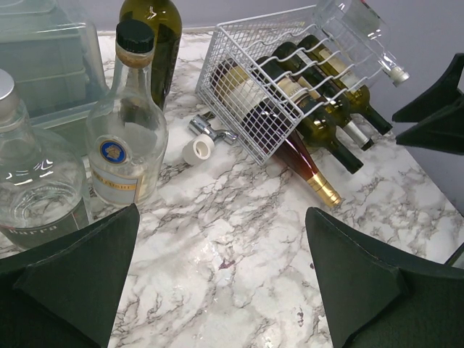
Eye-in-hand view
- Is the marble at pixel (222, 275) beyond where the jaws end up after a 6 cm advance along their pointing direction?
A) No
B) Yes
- B) Yes
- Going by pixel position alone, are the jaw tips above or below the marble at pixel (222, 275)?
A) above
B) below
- A) above
